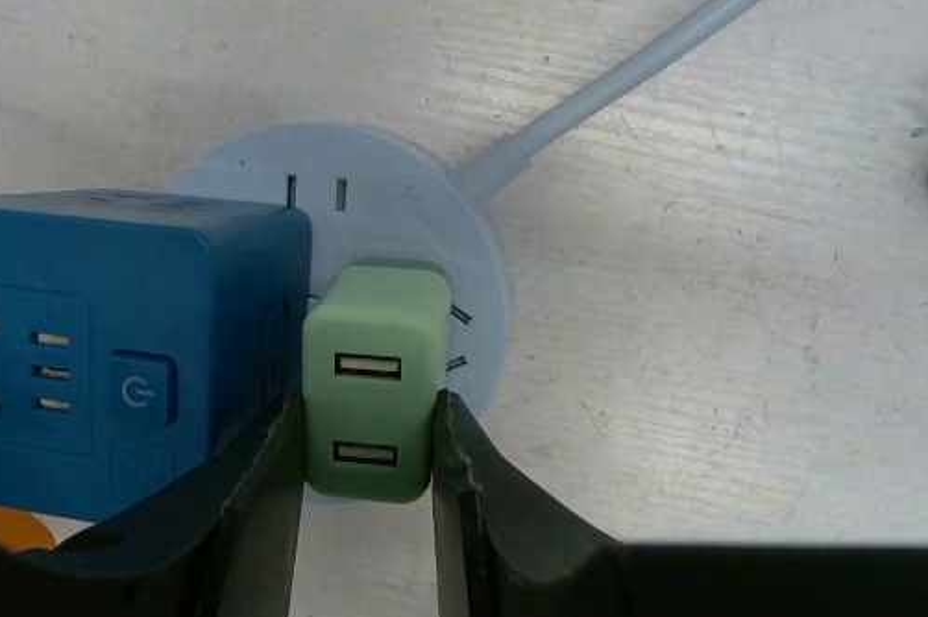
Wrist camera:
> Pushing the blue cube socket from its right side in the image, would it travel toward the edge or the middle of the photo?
The edge
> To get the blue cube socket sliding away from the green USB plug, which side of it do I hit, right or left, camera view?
Right
